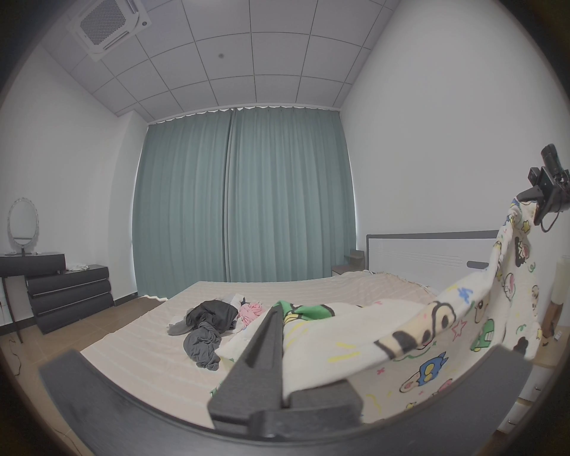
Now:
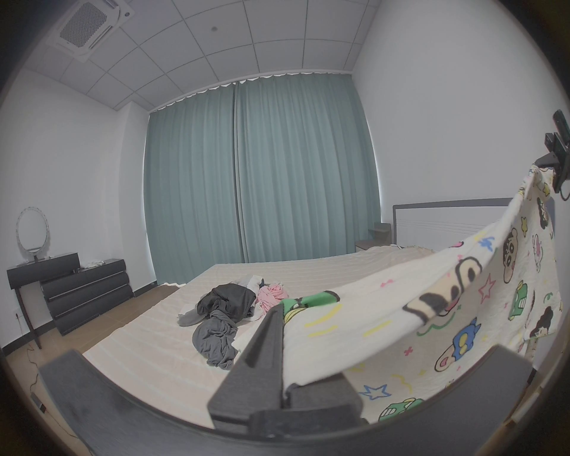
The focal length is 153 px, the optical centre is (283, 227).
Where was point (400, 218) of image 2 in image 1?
[372, 246]
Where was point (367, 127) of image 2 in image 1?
[348, 162]
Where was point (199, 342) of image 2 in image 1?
[189, 347]
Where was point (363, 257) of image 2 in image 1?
[337, 281]
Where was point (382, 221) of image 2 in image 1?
[357, 248]
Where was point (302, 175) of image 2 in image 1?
[286, 203]
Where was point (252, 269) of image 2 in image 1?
[234, 288]
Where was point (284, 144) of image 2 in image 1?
[271, 173]
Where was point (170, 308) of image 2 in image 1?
[158, 319]
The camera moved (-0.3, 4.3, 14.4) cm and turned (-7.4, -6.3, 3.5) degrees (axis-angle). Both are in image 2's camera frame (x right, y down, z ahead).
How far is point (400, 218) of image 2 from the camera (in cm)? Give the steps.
In image 1: (372, 246)
Lens distortion: too large to triangulate
Estimated depth ≈ 132.4 cm
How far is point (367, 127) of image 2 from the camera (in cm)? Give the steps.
In image 1: (348, 162)
Lens distortion: too large to triangulate
Estimated depth ≈ 163.4 cm
